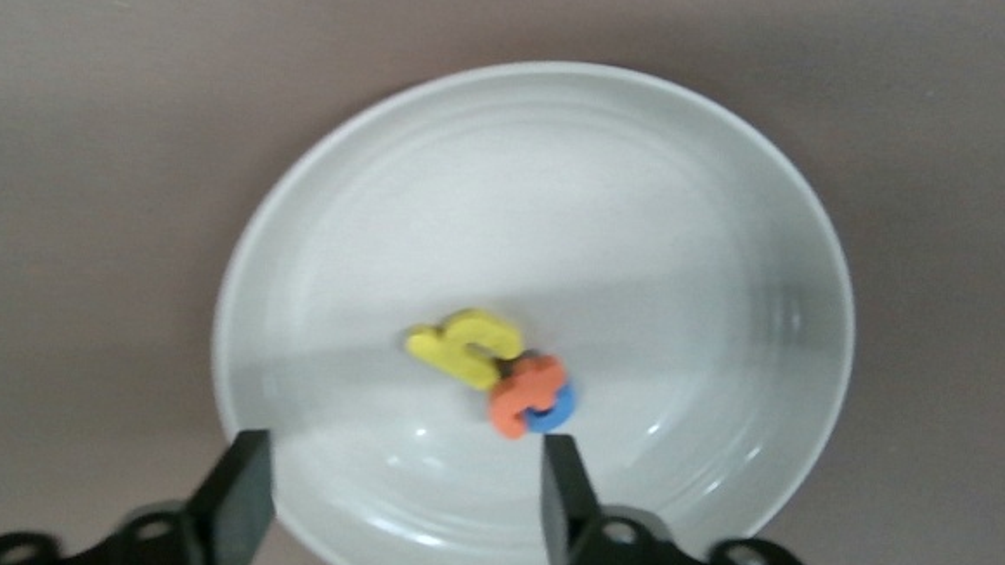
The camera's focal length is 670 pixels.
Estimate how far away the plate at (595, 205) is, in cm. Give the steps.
Physical size ≈ 19.4 cm
Edge pixels: (226, 431), (833, 230)
Apparent size = √((833 - 226)² + (431 - 230)²) = 639 px
Depth = focal length × physical size / apparent size = 670 × 19.4 / 639 = 20.3 cm
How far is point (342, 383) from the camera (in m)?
0.230
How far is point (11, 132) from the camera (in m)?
0.209
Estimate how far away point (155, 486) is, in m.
0.254
